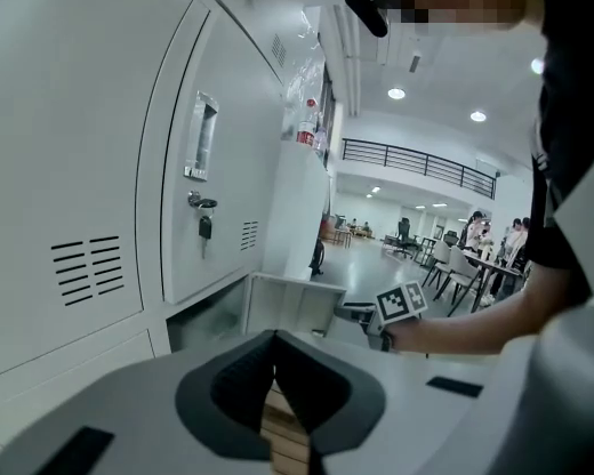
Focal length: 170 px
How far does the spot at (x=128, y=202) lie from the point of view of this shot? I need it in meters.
about 0.121 meters
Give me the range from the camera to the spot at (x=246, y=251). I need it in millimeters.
about 369 millimeters
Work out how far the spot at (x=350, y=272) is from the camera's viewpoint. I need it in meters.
about 2.602 meters
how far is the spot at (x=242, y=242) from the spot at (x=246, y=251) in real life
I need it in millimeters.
about 33 millimeters
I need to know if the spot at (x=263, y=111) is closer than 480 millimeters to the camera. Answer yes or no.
yes
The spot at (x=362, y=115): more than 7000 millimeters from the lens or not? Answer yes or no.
no
